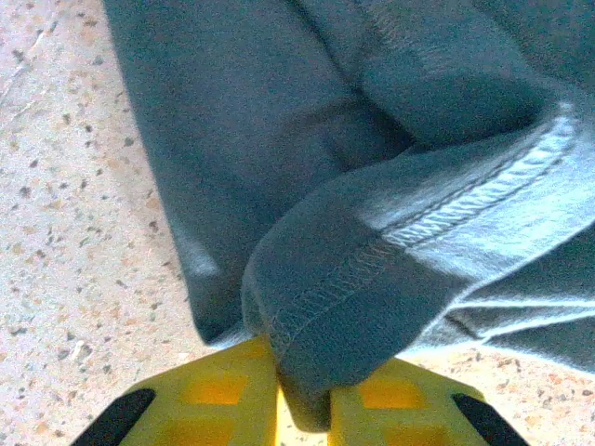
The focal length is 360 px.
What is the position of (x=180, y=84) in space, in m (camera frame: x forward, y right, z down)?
(0.106, -0.034, -0.041)

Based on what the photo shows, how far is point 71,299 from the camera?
112 mm

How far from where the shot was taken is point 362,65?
99mm

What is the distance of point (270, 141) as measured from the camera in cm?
10.6

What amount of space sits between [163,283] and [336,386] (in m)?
0.067

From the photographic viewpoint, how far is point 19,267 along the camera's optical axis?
11.1cm

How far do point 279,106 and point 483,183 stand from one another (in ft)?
0.208

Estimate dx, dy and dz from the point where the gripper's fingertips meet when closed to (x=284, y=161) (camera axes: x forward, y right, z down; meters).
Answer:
(0.013, -0.005, -0.052)

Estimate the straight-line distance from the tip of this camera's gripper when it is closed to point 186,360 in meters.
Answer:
0.041

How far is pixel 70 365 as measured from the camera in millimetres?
113

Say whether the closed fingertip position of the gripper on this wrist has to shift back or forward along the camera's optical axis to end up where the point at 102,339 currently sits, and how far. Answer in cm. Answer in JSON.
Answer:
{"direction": "forward", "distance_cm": 1.9}

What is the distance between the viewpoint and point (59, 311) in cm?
11.2

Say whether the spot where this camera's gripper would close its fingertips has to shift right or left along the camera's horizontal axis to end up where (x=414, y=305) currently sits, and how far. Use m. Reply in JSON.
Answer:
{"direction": "right", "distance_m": 0.021}

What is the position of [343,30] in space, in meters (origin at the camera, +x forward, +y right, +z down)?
(0.100, 0.013, -0.053)

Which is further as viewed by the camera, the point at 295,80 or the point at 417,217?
the point at 295,80

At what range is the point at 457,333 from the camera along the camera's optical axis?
3.89 inches

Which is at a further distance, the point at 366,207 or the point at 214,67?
the point at 214,67

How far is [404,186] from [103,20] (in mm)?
102

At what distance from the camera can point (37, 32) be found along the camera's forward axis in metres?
0.107

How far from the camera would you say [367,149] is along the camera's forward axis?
0.105 metres

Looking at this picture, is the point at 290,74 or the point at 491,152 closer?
the point at 491,152

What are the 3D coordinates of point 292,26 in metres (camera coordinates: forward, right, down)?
(0.104, -0.001, -0.057)
